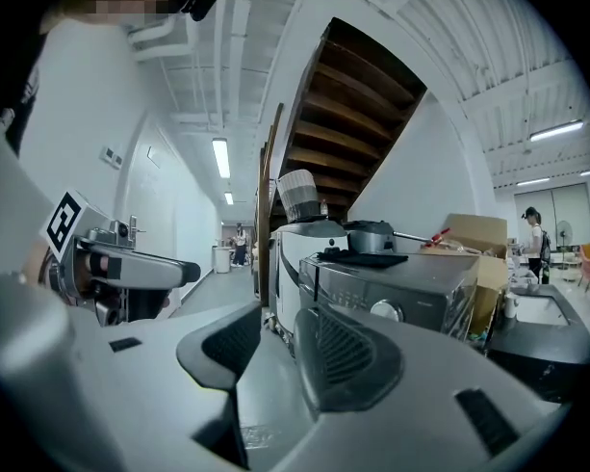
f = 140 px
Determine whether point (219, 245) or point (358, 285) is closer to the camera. Point (358, 285).
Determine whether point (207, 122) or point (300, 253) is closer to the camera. Point (300, 253).
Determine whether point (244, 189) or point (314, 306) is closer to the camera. Point (314, 306).
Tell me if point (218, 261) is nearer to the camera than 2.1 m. Nope.
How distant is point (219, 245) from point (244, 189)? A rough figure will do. Roughly 1.8 m.
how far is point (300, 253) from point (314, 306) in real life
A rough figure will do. Roughly 0.5 m.
